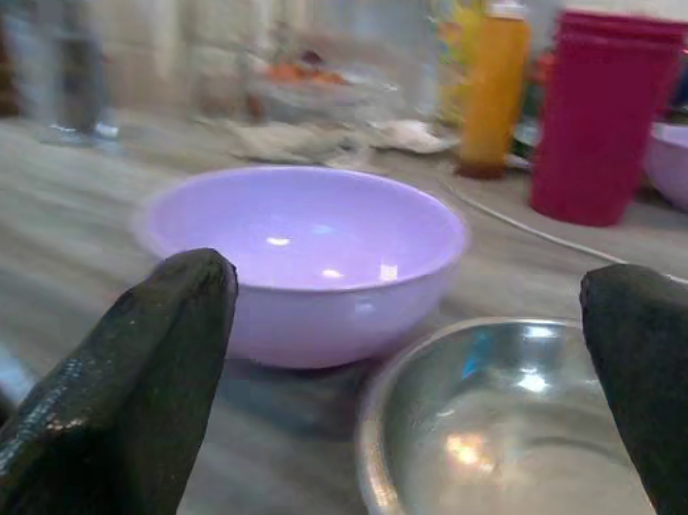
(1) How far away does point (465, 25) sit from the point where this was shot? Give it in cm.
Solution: The camera is 67.6 centimetres from point (465, 25).
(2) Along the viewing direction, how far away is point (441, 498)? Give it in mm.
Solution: Its depth is about 171 millimetres.
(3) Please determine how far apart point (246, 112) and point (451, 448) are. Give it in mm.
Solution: Straight line: 544 millimetres.
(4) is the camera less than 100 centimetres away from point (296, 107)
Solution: yes
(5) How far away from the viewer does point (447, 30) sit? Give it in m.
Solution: That's 0.691 metres.
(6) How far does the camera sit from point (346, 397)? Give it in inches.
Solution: 8.7 inches from the camera.
